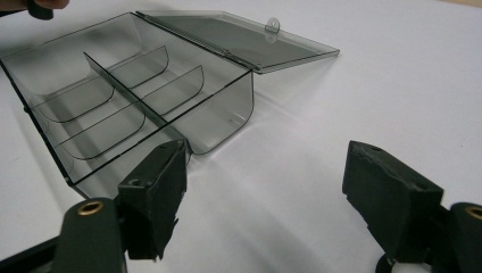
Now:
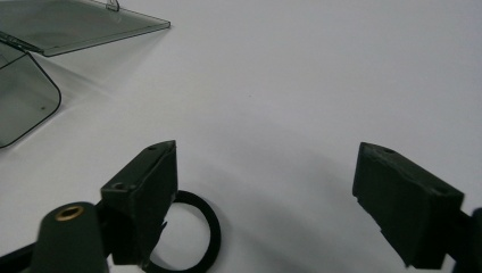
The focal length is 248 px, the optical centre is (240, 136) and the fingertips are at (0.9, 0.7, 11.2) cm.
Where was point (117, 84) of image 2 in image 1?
[296, 106]
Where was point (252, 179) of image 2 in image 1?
out of view
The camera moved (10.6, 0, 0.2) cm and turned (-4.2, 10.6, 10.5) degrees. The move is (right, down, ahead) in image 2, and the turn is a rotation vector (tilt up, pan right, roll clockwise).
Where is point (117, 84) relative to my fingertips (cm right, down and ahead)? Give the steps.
Match in image 1: (296, 106)
Lens distortion: small
With the camera's turn undone = (296, 106) rotated by (4.2, -10.6, -10.5) degrees = (242, 83)
Parallax in x = 242 - 117 = 125 px
Pixels from centre = 242 - 240 = 2 px
Depth = (focal length * move right - pixels from centre * move ahead) / parallax = (248 * 10.6 - 2 * 0.2) / 125 = (2628.8 - 0.4) / 125 = 2628.4 / 125 = 21.0 cm
Right of the camera = (x - centre x) * depth / focal length = (117 - 240) * 21.0 / 248 = -10.4 cm
Down from the camera = (y - centre y) * depth / focal length = (84 - 136) * 21.0 / 248 = -4.4 cm
From the fingertips = (right, down, depth) - fingertips = (-10.4, -4.4, 21.0) - (0.9, 0.7, 11.2) = (-11.3, -5.1, 9.8) cm
If I closed now, would that point be between the fingertips? no
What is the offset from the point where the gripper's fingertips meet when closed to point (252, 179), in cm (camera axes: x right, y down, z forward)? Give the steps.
Match in image 1: out of view, so can't triangulate
Depth ~ 14.5 cm
Right of the camera = (x - centre x) * depth / focal length = (252 - 240) * 14.5 / 248 = 0.7 cm
Down from the camera = (y - centre y) * depth / focal length = (179 - 136) * 14.5 / 248 = 2.5 cm
From the fingertips = (right, down, depth) - fingertips = (0.7, 2.5, 14.5) - (0.9, 0.7, 11.2) = (-0.2, 1.8, 3.3) cm
If I closed now, would that point be between the fingertips? no
